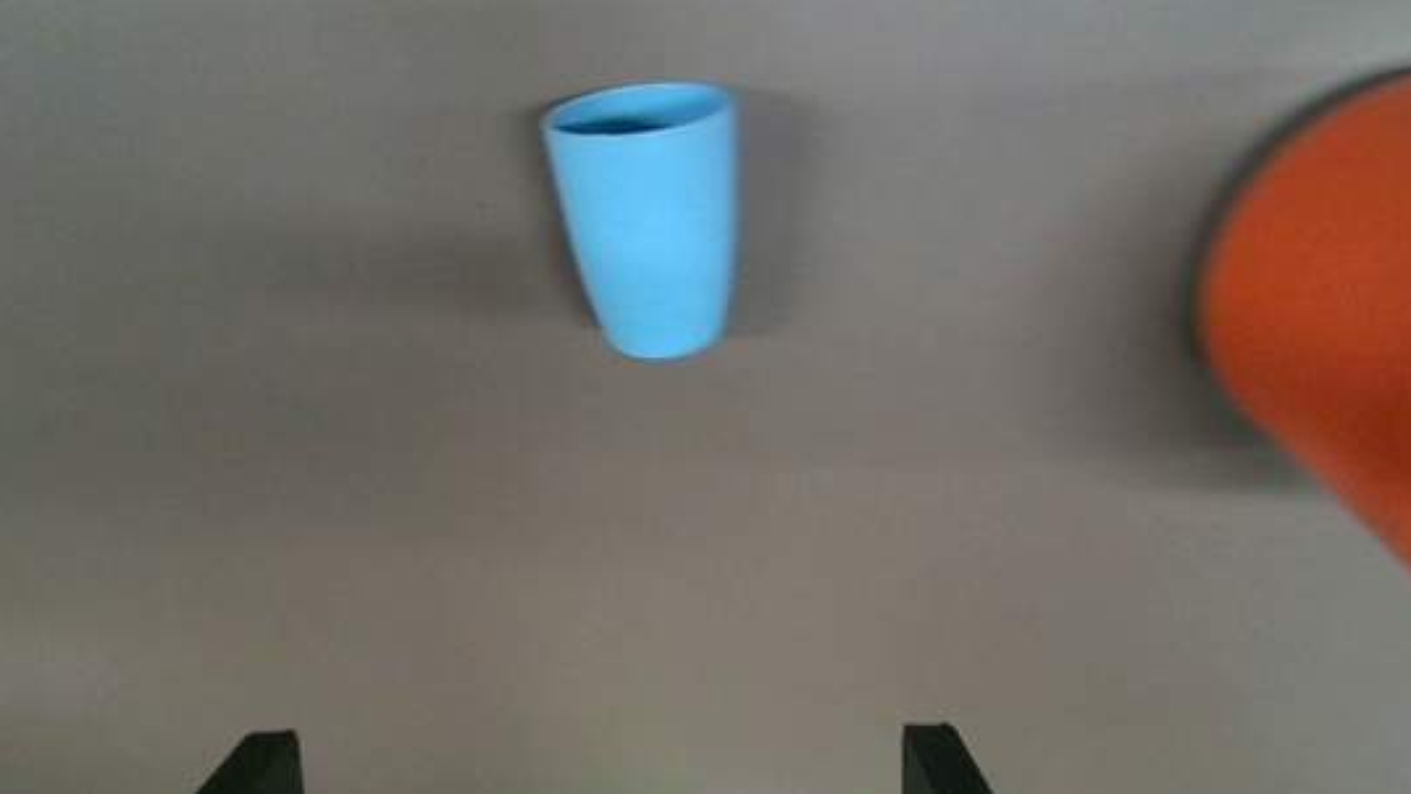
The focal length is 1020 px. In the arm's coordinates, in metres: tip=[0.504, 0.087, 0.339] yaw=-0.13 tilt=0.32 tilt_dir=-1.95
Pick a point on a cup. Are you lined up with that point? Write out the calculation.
Cup: pixel (647, 219)
Spot straight below the gripper: (690, 237)
Gap right in the image: about -0.017 m
Gap up in the image: about 0.009 m
Image right, in the arm's axes = (cos(yaw), sin(yaw)) = (cos(-0.13), sin(-0.13)) = (0.992, -0.130)
Image up, in the arm's axes = (-sin(yaw), cos(yaw)) = (0.130, 0.992)
Move = gap right * image right + gap up * image up = -0.017 * (0.992, -0.130) + 0.009 * (0.130, 0.992) = (-0.016, 0.011) m
Target = tip + move = (0.504, 0.087) + (-0.016, 0.011) = (0.488, 0.098) m
Length of the move = sqrt((-0.016)^2 + 0.011^2) = 0.019 m
Lined up (within 0.02 m)? 0.019 < 0.02, so yes
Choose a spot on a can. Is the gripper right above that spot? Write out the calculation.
Can: pixel (1375, 329)
Spot straight below the gripper: (690, 237)
Gap right in the image: about 0.240 m
Gap up in the image: about -0.011 m
Image right, in the arm's axes = (cos(yaw), sin(yaw)) = (cos(-0.13), sin(-0.13)) = (0.992, -0.130)
Image up, in the arm's axes = (-sin(yaw), cos(yaw)) = (0.130, 0.992)
Move = gap right * image right + gap up * image up = 0.240 * (0.992, -0.130) + (-0.011) * (0.130, 0.992) = (0.237, -0.042) m
Target = tip + move = (0.504, 0.087) + (0.237, -0.042) = (0.741, 0.045) m
Length of the move = sqrt(0.237^2 + (-0.042)^2) = 0.241 m
Lined up (within 0.02 m)? 0.241 >= 0.02, so no
